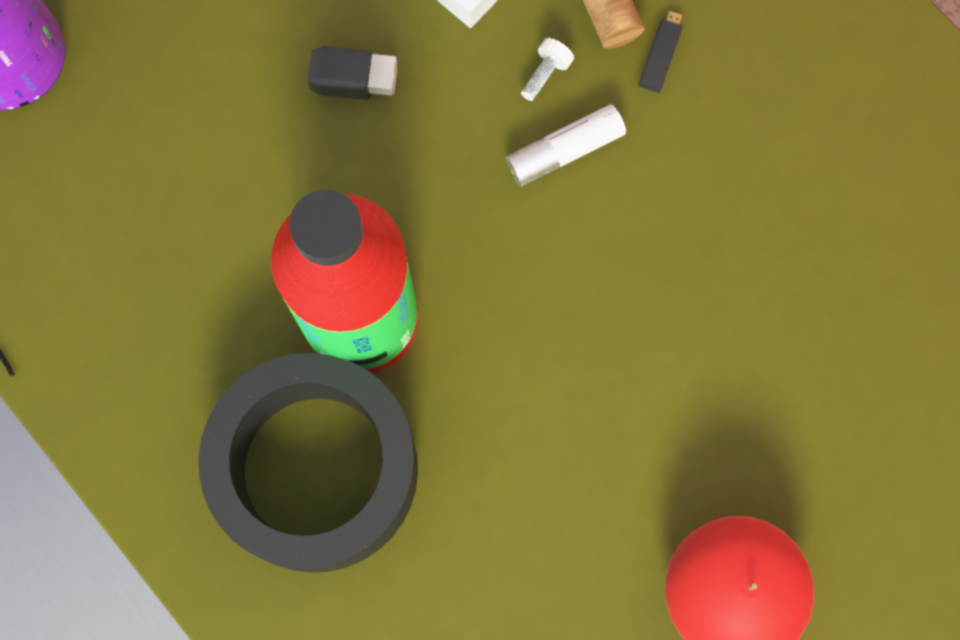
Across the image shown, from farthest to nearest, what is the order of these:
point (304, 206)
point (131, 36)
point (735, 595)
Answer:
point (131, 36), point (735, 595), point (304, 206)

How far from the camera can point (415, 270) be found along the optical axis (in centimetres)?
79.9

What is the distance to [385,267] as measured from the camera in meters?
0.656

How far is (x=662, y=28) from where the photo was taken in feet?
2.696

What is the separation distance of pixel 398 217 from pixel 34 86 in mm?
211

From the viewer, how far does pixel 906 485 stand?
2.531ft

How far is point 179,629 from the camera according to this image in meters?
1.499

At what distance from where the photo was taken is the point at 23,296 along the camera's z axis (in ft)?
2.615

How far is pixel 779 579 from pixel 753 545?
2.0 centimetres

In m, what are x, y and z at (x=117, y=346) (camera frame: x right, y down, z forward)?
(-0.194, 0.014, 0.791)

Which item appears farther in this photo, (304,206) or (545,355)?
(545,355)

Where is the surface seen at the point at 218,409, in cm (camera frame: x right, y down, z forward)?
(-13.0, 4.5, 73.4)

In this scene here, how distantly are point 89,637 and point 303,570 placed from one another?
834 mm

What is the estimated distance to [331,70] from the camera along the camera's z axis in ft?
2.635

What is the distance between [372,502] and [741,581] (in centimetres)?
18.1

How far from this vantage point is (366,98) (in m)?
0.814

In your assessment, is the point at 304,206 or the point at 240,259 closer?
the point at 304,206
